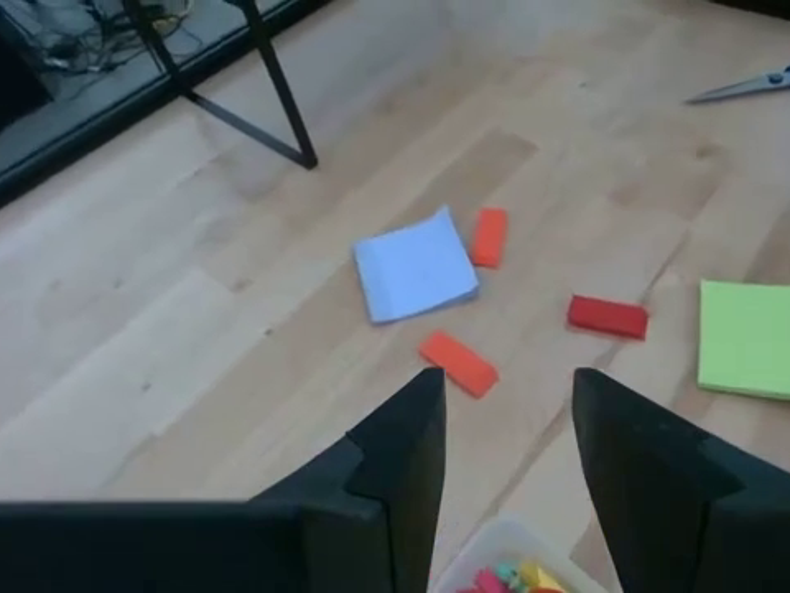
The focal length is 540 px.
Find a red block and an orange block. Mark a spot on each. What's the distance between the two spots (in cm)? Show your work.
Red block: pixel (603, 315), depth ~ 33.9 cm
Orange block: pixel (468, 369), depth ~ 32.7 cm
Offset across the image ~ 9.2 cm
Depth offset = 33.9 - 32.7 = 1.2 cm
Distance = sqrt(offset across the image**2 + depth offset**2) = sqrt(9.2**2 + 1.2**2) = 9.3 cm
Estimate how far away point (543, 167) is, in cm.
43.0
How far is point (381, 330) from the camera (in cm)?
35.6
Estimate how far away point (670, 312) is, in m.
0.344
